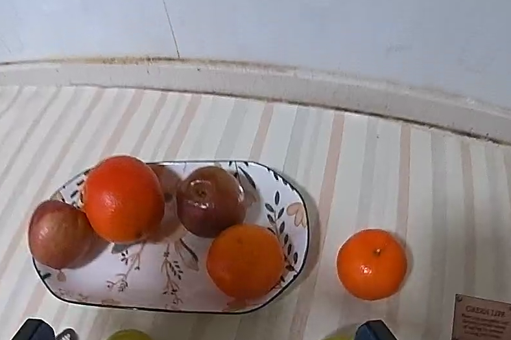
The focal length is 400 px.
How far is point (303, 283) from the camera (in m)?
0.355
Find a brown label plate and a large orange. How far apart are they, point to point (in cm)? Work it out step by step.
Brown label plate: at (481, 322), depth ≈ 30.0 cm
Large orange: at (243, 260), depth ≈ 31.6 cm
Offset in the image plane ≈ 23.7 cm
Depth offset = 31.6 − 30.0 = 1.6 cm
Straight-line distance = √(offset in the image plane² + depth offset²) = √(23.7² + 1.6²) = 23.8 cm
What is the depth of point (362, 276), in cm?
30.9
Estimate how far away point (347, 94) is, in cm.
42.9
